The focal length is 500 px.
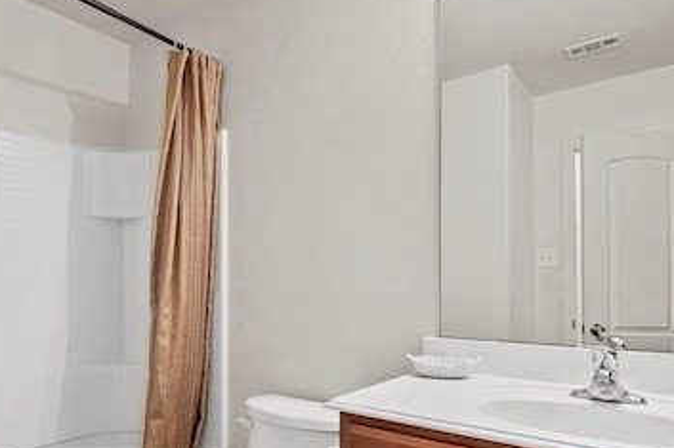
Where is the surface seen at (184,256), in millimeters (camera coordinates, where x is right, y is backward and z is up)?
(-617, -1950, -136)

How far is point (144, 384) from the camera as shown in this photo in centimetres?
222

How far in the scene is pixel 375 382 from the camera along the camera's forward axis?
1.66m

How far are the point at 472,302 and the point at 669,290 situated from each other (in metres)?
0.46

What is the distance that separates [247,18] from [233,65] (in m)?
0.19

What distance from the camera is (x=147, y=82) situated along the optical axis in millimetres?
2551

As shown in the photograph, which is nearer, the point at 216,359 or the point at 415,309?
the point at 415,309

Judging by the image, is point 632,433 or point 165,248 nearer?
point 632,433

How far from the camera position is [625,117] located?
139cm

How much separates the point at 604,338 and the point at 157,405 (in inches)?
61.3

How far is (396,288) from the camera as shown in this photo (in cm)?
166

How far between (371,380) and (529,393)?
1.87 feet

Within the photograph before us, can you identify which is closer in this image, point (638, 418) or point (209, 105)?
point (638, 418)

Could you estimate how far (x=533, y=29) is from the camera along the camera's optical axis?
1.54m

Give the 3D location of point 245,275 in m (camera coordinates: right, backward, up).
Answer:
(-0.39, -2.03, -0.22)

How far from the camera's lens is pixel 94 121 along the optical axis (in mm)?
2479

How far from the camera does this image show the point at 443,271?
1.57 meters

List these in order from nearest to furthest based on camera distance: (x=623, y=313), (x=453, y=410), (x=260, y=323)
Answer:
(x=453, y=410)
(x=623, y=313)
(x=260, y=323)

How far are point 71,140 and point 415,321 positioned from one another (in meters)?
1.85

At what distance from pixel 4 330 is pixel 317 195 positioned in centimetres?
145

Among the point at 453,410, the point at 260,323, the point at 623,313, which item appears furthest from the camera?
the point at 260,323

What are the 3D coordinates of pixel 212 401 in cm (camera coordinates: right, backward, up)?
(-54, -203, -76)

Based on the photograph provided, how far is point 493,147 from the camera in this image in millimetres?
1542
